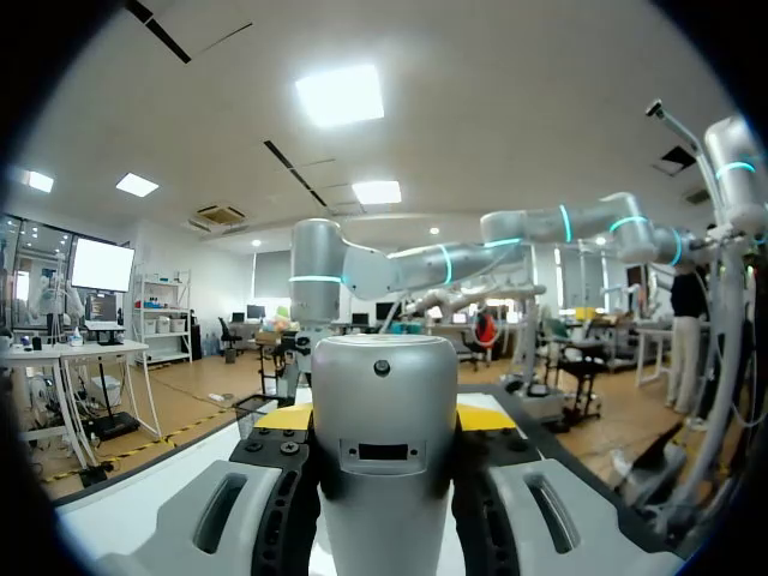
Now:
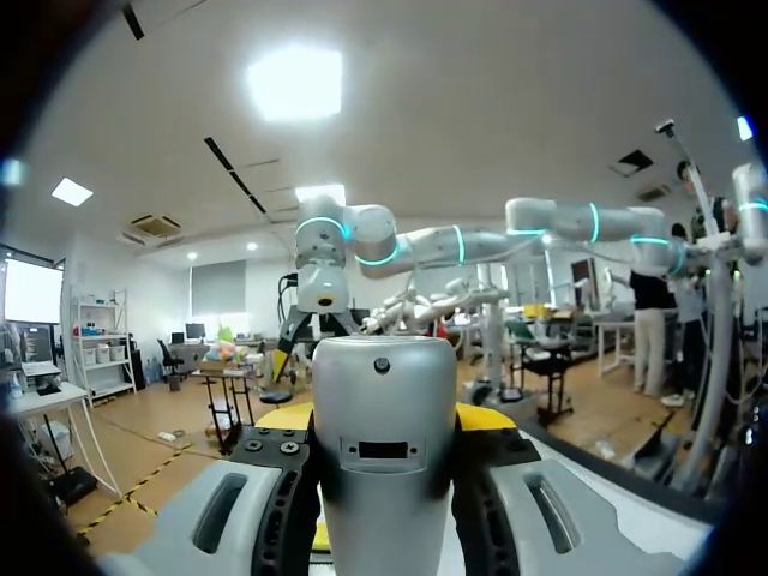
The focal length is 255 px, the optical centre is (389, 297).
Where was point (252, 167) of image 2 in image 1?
[310, 165]
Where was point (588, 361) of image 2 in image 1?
[630, 371]
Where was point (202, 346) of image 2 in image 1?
[261, 325]
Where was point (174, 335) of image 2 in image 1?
[235, 314]
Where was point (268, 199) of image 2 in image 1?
[328, 194]
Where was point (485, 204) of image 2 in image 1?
[536, 202]
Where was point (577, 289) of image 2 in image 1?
[630, 295]
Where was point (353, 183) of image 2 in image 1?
[407, 180]
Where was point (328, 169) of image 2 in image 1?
[381, 168]
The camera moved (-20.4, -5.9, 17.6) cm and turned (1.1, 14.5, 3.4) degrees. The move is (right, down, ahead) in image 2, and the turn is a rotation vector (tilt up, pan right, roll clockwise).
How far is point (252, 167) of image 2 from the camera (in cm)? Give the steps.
Same point in image 1: (310, 165)
Lens distortion: too large to triangulate
Depth by eye ≈ 205.2 cm
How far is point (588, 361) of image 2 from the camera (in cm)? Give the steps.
Same point in image 1: (630, 371)
Lens distortion: too large to triangulate
Depth by eye ≈ 315.0 cm
